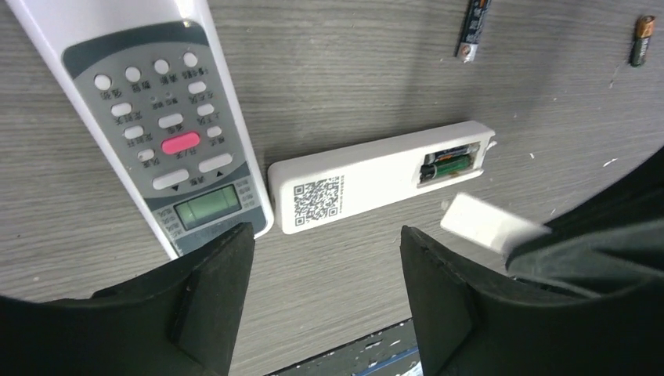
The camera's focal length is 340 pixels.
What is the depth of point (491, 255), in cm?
36.4
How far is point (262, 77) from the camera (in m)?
0.152
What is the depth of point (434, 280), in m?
0.101
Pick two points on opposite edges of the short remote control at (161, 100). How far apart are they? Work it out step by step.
True size ≈ 5.4 cm
Opposite edges: (97, 141), (224, 61)
Size in the image = √((224 - 97)² + (141 - 61)²) = 150 px
